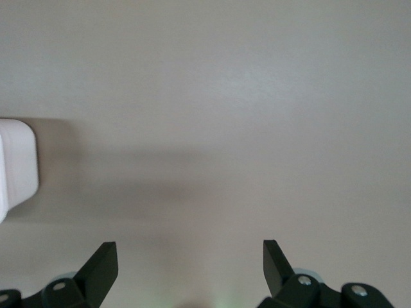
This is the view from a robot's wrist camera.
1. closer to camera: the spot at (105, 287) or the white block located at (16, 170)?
That's the spot at (105, 287).
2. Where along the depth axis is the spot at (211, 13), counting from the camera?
Its depth is about 53.7 cm.
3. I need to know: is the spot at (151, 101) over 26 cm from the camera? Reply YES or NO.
YES
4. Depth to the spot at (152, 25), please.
The camera is 54.6 cm from the spot at (152, 25).
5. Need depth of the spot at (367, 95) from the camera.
Its depth is about 55.6 cm.
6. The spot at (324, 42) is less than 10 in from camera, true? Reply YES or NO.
NO
